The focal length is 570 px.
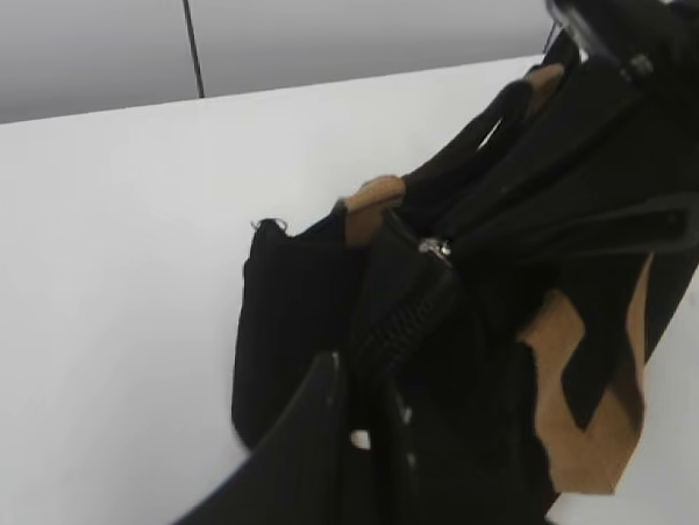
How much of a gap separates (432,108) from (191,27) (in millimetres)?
233

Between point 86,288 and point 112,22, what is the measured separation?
0.25m

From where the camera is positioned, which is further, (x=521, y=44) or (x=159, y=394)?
(x=521, y=44)

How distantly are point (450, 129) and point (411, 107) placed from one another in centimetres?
4.5

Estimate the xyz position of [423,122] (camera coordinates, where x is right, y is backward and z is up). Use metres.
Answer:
(0.067, -0.507, 0.125)

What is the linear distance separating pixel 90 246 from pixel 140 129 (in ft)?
0.43

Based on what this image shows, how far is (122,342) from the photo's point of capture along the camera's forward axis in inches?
14.82

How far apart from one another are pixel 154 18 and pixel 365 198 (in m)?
0.39

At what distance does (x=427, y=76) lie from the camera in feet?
1.81

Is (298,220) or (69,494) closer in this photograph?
(69,494)

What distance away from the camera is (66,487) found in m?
0.33

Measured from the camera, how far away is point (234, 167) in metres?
0.47

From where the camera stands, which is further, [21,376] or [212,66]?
[212,66]

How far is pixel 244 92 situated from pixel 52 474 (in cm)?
39.9

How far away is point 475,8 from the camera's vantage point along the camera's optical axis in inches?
22.33

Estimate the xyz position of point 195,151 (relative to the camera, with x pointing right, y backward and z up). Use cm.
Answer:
(-13.0, -48.4, 9.4)

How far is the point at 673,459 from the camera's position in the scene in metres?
0.34

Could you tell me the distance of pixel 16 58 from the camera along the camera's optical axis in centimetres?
50.9

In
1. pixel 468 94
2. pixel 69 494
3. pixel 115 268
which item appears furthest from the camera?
pixel 468 94

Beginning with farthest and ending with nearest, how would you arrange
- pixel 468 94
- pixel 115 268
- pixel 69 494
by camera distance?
pixel 468 94 → pixel 115 268 → pixel 69 494

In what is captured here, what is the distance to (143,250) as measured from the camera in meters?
0.42

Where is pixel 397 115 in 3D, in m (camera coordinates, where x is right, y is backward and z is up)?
(0.043, -0.513, 0.133)

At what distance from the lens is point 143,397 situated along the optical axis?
13.99 inches
